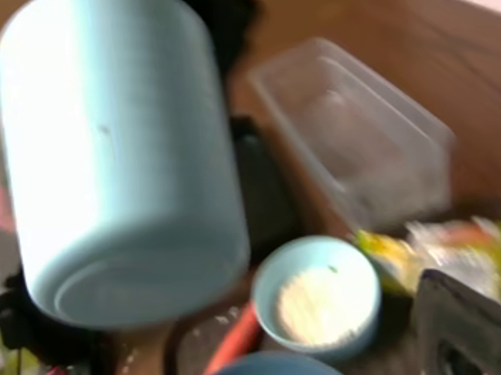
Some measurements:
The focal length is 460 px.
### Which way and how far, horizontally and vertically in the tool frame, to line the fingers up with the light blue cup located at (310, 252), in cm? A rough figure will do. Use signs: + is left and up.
[-12, -24]

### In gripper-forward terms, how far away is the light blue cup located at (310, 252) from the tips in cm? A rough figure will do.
33

